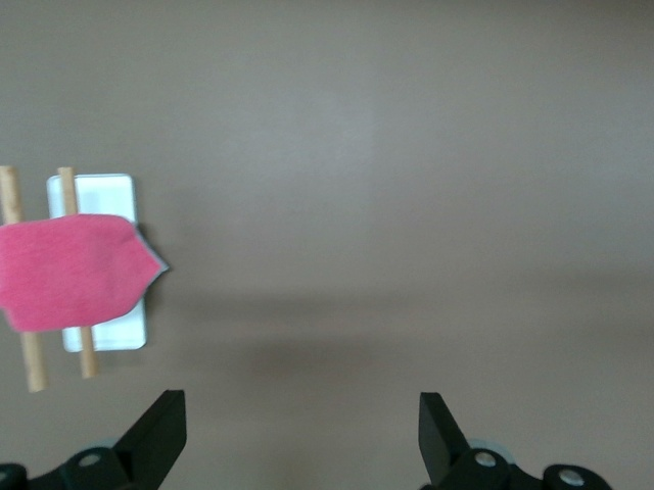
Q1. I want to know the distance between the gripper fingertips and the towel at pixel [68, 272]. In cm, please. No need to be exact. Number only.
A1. 39

